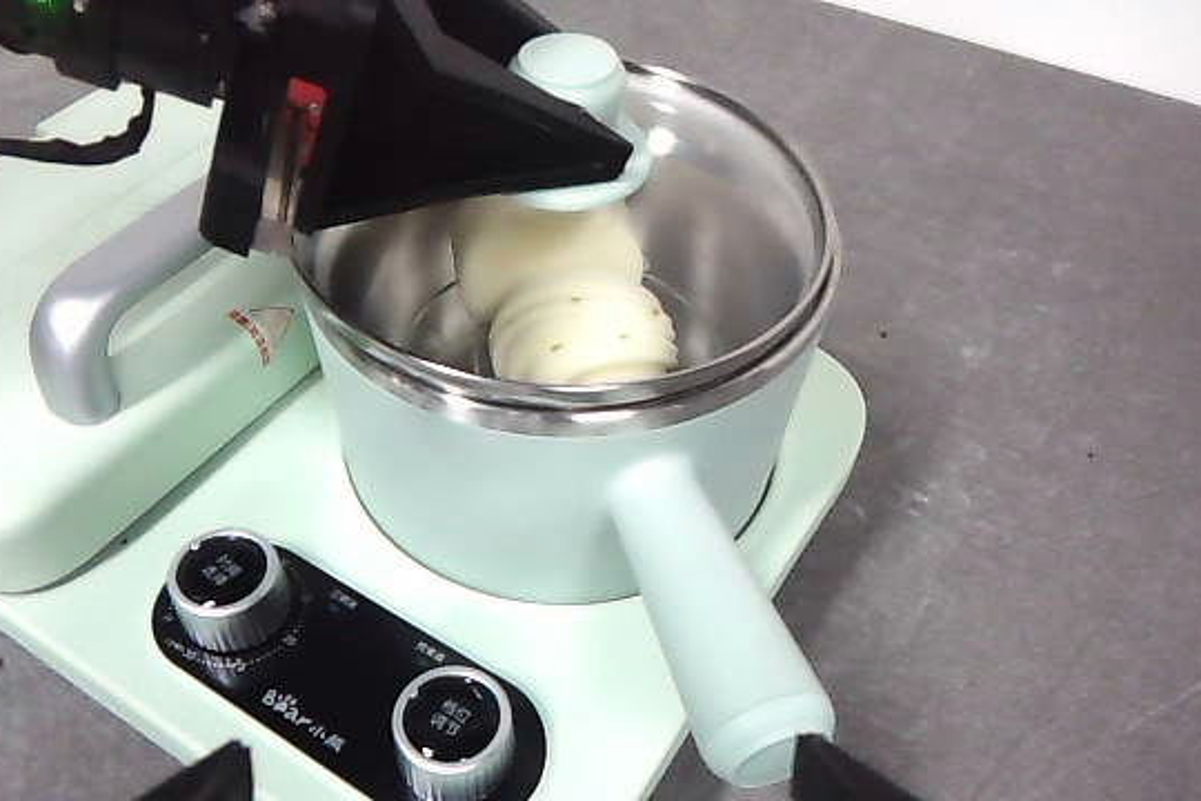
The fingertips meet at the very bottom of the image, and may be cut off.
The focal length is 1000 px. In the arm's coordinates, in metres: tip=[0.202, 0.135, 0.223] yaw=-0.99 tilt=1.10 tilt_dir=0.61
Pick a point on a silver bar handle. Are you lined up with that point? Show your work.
Silver bar handle: at (87, 299)
Going straight down, the gripper lands: below the image
Offset right in the image: about -0.132 m
Offset up in the image: about 0.188 m
Image right, in the arm's axes = (cos(yaw), sin(yaw)) = (cos(-0.99), sin(-0.99)) = (0.549, -0.836)
Image up, in the arm's axes = (-sin(yaw), cos(yaw)) = (0.836, 0.549)
Move = offset right * image right + offset up * image up = -0.132 * (0.549, -0.836) + 0.188 * (0.836, 0.549) = (0.085, 0.214) m
Goal = tip + move = (0.202, 0.135) + (0.085, 0.214) = (0.287, 0.349) m
Length of the move = sqrt(0.085^2 + 0.214^2) = 0.230 m
Lined up (within 0.02 m)? 0.230 >= 0.02, so no
